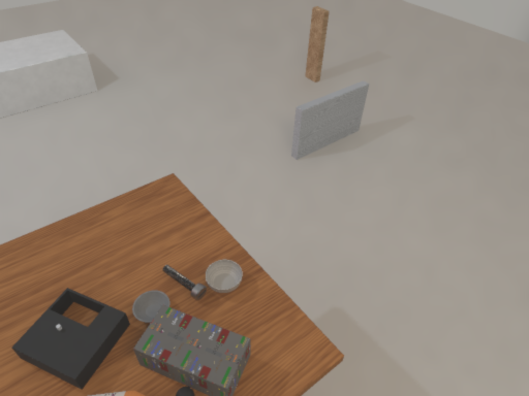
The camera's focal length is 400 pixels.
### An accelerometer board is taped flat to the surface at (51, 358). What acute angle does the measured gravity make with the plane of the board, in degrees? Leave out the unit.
90

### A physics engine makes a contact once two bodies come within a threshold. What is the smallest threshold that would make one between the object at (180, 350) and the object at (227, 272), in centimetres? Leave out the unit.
10.2

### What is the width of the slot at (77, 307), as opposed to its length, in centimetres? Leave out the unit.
5.3

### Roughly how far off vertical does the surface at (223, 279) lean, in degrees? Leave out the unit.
89

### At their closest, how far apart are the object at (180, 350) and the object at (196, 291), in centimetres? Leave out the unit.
6.7

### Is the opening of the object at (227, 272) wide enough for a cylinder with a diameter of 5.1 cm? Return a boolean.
True

